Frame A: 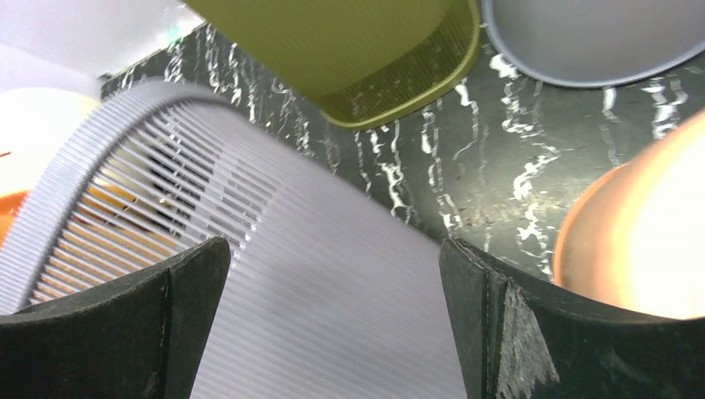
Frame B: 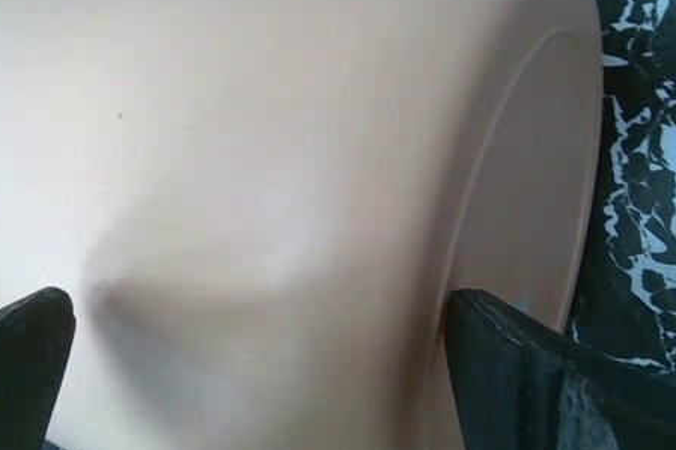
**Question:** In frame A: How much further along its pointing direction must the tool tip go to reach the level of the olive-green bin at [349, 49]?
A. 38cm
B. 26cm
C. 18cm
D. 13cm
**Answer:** B.

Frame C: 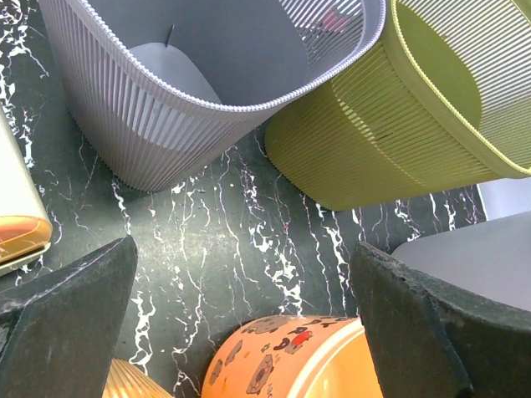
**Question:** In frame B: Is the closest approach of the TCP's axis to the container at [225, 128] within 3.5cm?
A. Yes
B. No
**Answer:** A.

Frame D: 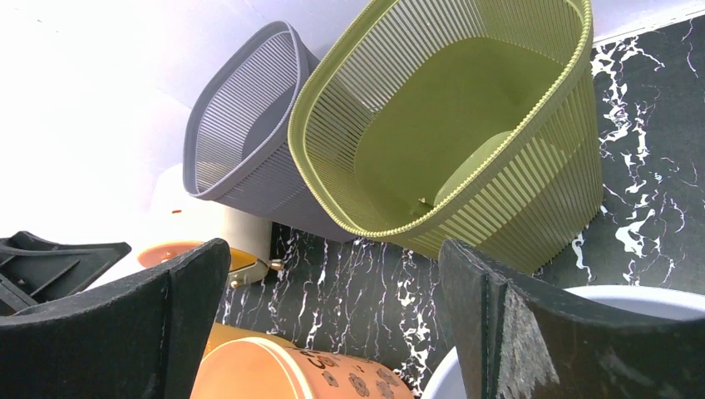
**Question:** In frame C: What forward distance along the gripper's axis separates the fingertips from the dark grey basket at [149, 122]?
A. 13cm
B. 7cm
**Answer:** A.

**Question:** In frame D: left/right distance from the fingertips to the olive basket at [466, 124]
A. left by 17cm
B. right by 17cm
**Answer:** B.

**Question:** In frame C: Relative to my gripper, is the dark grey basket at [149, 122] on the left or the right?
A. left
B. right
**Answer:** A.

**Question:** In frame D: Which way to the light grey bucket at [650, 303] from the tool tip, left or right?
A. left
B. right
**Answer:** B.

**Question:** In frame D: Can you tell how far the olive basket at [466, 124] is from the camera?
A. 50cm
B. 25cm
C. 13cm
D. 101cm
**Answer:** A.

